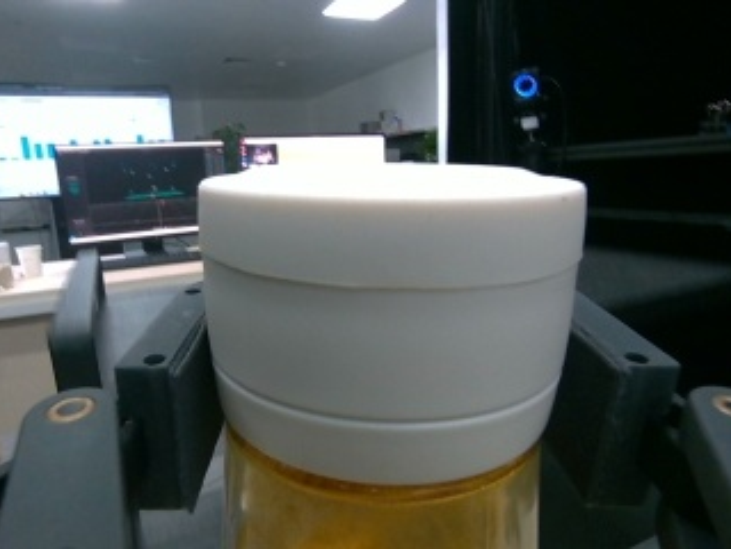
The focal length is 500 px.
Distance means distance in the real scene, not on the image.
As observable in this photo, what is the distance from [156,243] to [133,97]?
6.593 feet

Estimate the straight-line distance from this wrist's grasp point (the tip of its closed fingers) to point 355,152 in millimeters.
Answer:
2094

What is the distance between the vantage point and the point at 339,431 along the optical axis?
6.2cm

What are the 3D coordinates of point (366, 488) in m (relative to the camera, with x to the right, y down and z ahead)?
(0.000, 0.028, 0.065)

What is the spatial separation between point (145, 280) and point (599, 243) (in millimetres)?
1228

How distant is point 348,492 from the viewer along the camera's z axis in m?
0.065

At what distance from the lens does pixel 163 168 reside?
6.200 feet

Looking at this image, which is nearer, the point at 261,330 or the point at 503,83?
the point at 261,330

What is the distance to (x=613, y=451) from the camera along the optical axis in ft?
0.243

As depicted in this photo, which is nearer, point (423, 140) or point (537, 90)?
point (537, 90)

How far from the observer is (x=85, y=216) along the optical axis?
5.830 ft

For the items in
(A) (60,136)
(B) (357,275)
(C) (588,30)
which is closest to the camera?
(B) (357,275)

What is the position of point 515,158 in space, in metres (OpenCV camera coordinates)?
(0.376, -0.292, 1.282)

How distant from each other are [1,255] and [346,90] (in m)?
3.552

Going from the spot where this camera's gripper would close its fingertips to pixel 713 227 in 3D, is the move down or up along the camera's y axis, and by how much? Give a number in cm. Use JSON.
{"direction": "up", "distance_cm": 9.6}

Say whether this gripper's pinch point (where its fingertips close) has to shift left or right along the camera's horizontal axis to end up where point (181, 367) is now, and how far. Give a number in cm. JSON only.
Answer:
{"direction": "left", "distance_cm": 2.9}

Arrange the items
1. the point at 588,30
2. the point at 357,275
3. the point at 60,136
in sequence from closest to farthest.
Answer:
the point at 357,275, the point at 588,30, the point at 60,136

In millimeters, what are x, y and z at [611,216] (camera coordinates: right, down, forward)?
(551, -131, 1152)

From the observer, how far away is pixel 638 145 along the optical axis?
41.69 inches

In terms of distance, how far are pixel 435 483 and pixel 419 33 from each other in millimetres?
3849

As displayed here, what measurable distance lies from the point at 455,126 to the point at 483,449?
4.339ft

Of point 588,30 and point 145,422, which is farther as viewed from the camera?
point 588,30

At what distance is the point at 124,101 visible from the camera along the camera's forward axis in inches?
132.04

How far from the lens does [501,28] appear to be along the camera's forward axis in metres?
1.222

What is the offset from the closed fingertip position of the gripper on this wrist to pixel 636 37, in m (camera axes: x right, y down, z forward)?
(0.558, -0.499, 0.950)

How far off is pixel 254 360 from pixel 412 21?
12.144 ft

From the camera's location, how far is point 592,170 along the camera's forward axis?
117.6 centimetres
